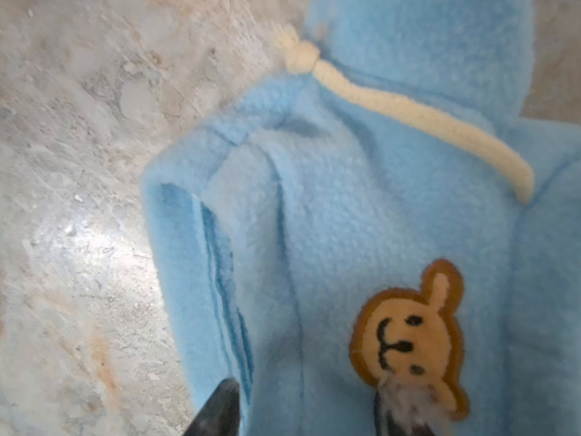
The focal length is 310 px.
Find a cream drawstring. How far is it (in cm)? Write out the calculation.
Location: (397, 106)
Edge pixels: (277, 40), (533, 183)
Apparent span = √((533 − 277)² + (183 − 40)²) = 293 px
Physical span ≈ 8.2 cm
Distance from the camera = focal length × physical span / apparent span = 310 × 8.2 / 293 = 8.7 cm
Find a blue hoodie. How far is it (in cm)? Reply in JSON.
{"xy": [310, 207], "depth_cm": 8.4}
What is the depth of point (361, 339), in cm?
8.7
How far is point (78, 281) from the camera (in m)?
0.112
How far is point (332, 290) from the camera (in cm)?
8.6
